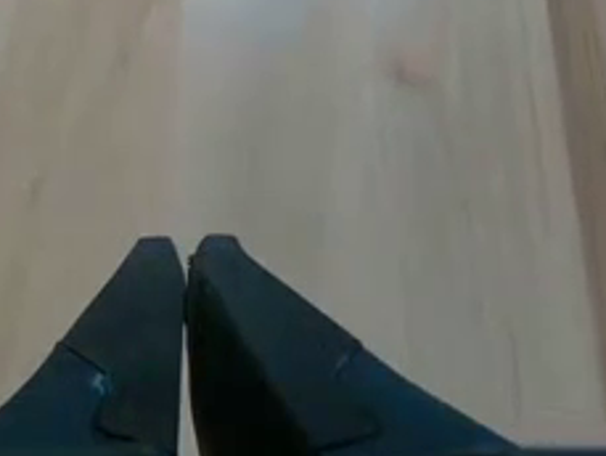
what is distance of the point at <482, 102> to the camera Approx. 8.1 inches
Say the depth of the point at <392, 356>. Approx. 7.3 inches
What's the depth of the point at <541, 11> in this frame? Approx. 8.5 inches
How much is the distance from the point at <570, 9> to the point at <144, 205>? Approx. 4.4 inches
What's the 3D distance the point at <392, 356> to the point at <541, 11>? Approx. 3.6 inches
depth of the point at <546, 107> Approx. 8.1 inches
